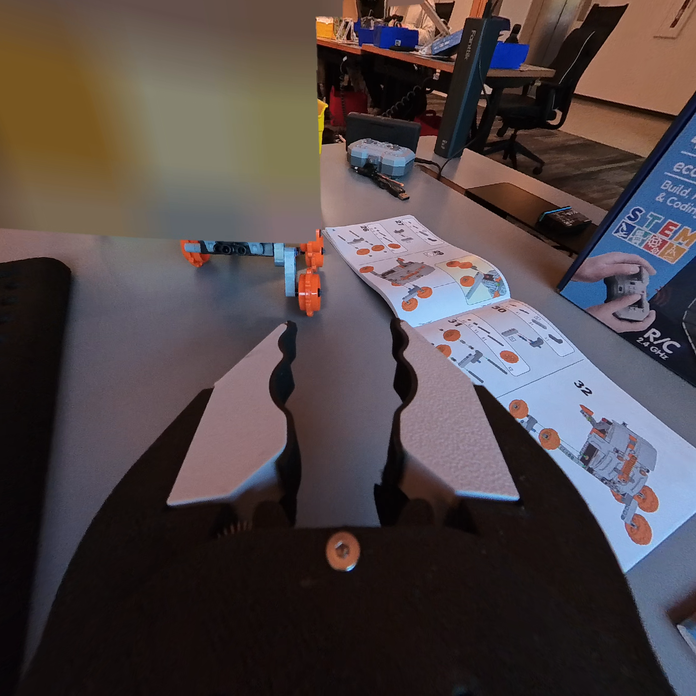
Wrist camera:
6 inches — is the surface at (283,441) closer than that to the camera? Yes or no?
yes
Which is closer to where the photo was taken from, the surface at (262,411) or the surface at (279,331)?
the surface at (262,411)
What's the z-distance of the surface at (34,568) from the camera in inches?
5.2 inches
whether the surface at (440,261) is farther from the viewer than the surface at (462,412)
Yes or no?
yes
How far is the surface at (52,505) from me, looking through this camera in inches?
5.9 inches
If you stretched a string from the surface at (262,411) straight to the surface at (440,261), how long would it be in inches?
10.7 inches
